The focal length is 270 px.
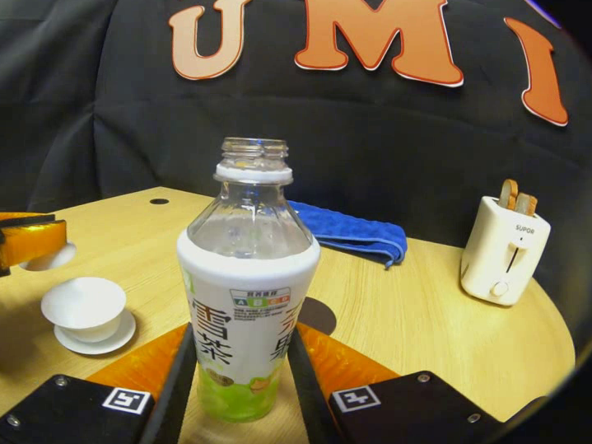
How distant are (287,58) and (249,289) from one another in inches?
23.83

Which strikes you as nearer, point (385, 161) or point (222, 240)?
point (222, 240)

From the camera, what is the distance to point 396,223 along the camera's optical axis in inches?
23.18

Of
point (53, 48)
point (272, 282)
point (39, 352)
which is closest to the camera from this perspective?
point (272, 282)

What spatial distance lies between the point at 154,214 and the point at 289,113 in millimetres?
425

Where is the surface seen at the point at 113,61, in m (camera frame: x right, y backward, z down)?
(-0.650, -0.643, -0.704)

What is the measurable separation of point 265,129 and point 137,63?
0.566 metres

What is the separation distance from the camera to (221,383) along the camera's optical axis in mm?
115

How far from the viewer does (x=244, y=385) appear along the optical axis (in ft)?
0.380

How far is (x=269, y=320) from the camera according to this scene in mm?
97

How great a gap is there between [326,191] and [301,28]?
445mm

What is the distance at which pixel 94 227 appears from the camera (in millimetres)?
463

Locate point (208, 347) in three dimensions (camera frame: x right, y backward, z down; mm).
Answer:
(-37, -105, 66)

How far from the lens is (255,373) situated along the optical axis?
113 mm

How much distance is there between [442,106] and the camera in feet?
1.436

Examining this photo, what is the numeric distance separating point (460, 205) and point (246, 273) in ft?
1.921

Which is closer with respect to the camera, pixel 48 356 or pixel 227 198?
pixel 227 198

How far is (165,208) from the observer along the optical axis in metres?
0.614

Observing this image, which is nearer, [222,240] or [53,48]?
[222,240]

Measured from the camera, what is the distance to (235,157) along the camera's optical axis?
0.091 meters

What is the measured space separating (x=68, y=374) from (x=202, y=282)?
251 millimetres

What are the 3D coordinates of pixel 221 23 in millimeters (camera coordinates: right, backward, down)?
(-158, -497, -603)

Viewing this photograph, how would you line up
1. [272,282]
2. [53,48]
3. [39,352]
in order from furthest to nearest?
1. [53,48]
2. [39,352]
3. [272,282]
